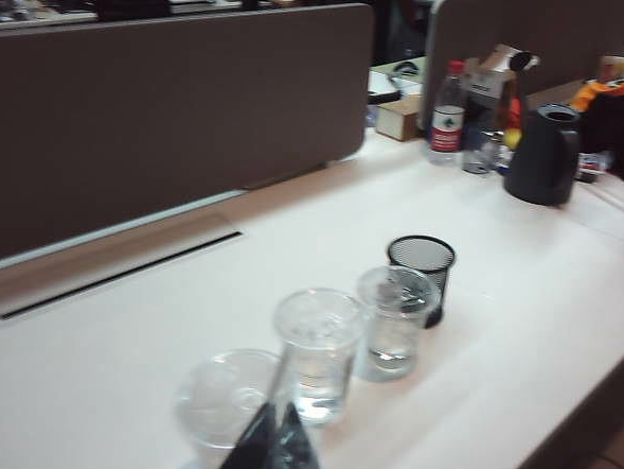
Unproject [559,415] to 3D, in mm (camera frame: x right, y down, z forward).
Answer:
(276, 201, 533)

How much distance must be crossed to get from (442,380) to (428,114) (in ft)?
2.689

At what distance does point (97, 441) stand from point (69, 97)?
1.587 feet

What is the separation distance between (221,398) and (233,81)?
641 millimetres

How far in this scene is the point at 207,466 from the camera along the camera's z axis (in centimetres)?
37.3

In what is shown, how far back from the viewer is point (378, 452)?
1.629 feet

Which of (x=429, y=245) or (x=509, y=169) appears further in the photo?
(x=509, y=169)

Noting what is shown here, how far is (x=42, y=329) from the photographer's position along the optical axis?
0.662 meters

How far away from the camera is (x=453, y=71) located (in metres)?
1.082

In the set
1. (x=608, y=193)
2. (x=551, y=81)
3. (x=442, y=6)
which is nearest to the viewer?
(x=608, y=193)

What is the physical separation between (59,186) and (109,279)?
0.169 m

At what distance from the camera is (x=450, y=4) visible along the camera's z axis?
1.113 m

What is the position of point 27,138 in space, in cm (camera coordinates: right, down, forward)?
(-41.2, -13.9, 71.1)

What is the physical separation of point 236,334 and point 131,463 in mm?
200

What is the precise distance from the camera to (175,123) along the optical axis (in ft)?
2.753

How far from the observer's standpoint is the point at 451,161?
1.148m

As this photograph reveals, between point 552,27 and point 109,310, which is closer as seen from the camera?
point 109,310

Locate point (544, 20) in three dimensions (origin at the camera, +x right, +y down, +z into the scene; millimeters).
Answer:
(663, -610, 1356)

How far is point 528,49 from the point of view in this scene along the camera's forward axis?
1.372 metres

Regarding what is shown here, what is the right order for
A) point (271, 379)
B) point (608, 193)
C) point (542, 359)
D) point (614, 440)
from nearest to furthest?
point (271, 379), point (542, 359), point (608, 193), point (614, 440)

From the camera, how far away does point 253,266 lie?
78.5 centimetres

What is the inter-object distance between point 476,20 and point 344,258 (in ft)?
2.535

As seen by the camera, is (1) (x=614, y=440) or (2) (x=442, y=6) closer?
(2) (x=442, y=6)
